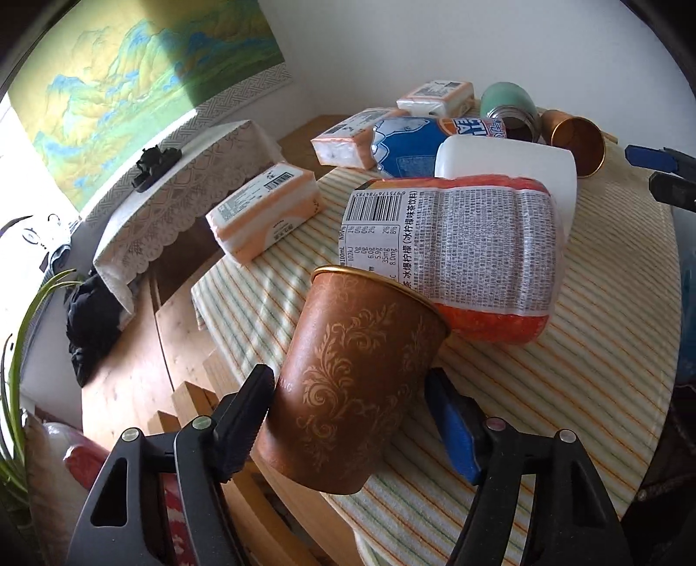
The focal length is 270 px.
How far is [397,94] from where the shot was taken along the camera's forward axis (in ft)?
3.292

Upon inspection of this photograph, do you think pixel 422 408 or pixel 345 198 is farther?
pixel 345 198

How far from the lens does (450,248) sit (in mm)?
92

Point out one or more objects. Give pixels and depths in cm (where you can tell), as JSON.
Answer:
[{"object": "red-labelled clear bottle", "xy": [457, 252]}, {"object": "patterned brown cup", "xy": [357, 383], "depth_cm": 9.0}]

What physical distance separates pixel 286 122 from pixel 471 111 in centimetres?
147.5

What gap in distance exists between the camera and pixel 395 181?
11.9 cm

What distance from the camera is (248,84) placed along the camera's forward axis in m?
1.091

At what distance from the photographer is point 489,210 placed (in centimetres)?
8.6

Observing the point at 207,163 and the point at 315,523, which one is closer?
the point at 315,523

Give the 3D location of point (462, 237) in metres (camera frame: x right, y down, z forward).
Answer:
(0.041, -0.022, 0.090)

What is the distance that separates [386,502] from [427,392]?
0.066 metres

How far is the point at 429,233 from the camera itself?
0.096m

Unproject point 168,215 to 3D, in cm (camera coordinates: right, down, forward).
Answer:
(-57.1, -25.8, 67.8)

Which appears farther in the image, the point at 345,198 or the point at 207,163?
the point at 207,163

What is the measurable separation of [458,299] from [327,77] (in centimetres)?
168.2

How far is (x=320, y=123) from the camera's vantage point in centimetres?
140.3

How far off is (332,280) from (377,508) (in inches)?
4.57

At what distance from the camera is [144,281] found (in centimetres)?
96.6
